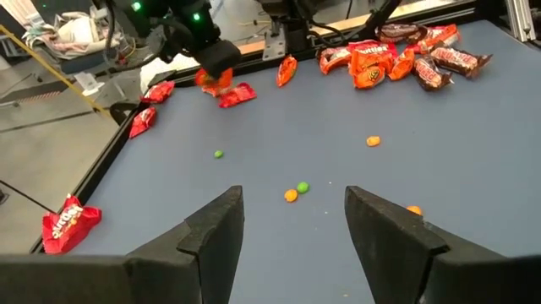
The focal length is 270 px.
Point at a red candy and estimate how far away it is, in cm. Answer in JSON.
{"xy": [66, 227], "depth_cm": 36.9}
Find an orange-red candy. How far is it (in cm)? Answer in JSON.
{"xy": [288, 66], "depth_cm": 55.1}
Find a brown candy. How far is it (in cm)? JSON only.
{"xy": [433, 79], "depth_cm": 39.6}
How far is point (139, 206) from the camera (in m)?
0.399
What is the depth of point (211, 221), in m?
0.074
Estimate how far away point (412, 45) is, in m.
0.505
